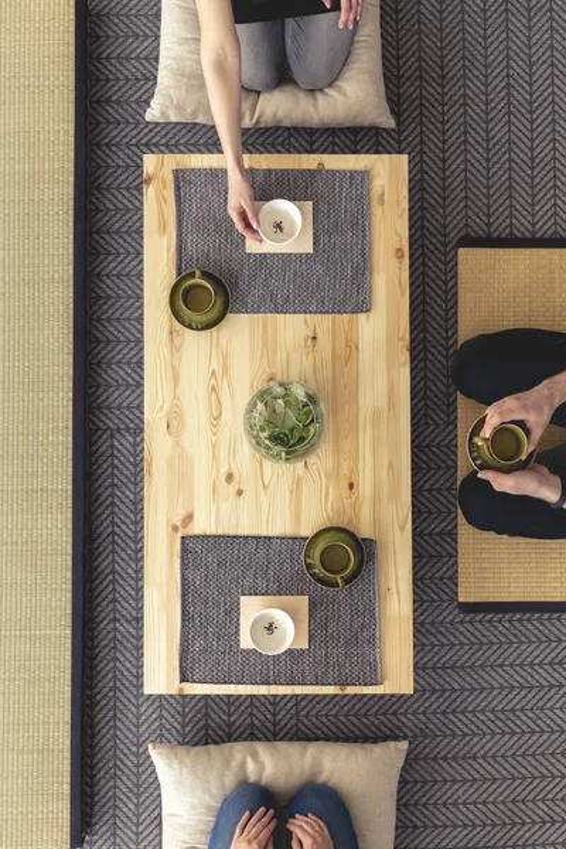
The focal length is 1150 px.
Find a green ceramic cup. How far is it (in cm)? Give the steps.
Location: (334, 558)
Endpoints: (307, 573), (360, 539)
Size in the image = √((360 − 307)² + (573 − 539)²) = 63 px
Real size ≈ 13.6 cm
Distance from the camera = focal length × real size ÷ size in the image = 1150 × 13.6 ÷ 63 = 248.3 cm
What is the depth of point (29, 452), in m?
3.124
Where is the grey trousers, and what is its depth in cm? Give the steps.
Location: (295, 51)
Endpoints: (242, 60), (353, 40)
Size in the image = √((353 − 242)² + (60 − 40)²) = 113 px
Real size ≈ 28.1 cm
Distance from the camera = focal length × real size ÷ size in the image = 1150 × 28.1 ÷ 113 = 286.0 cm
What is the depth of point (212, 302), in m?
2.541
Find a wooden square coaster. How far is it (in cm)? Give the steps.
Location: (283, 604)
Endpoints: (239, 613), (307, 617)
Size in the image = √((307 − 239)² + (617 − 613)²) = 68 px
Real size ≈ 15.2 cm
Distance from the camera = focal length × real size ÷ size in the image = 1150 × 15.2 ÷ 68 = 257.1 cm
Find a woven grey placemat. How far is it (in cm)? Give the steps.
Location: (273, 578)
Endpoints: (181, 592), (378, 641)
Size in the image = √((378 − 181)² + (641 − 592)²) = 203 px
Real size ≈ 45.6 cm
Distance from the camera = focal length × real size ÷ size in the image = 1150 × 45.6 ÷ 203 = 258.3 cm
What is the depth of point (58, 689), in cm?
310.4
